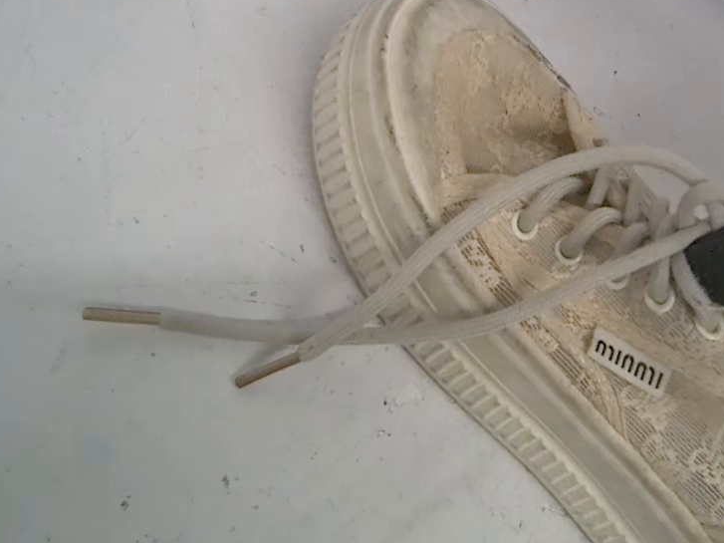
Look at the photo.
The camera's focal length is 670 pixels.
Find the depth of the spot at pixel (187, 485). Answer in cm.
about 18.7 cm
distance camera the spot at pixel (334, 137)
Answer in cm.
about 20.7 cm
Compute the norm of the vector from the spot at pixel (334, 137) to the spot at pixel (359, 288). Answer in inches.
about 1.8 in
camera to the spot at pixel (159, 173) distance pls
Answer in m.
about 0.208 m
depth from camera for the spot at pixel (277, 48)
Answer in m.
about 0.235 m
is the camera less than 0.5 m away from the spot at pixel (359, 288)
yes
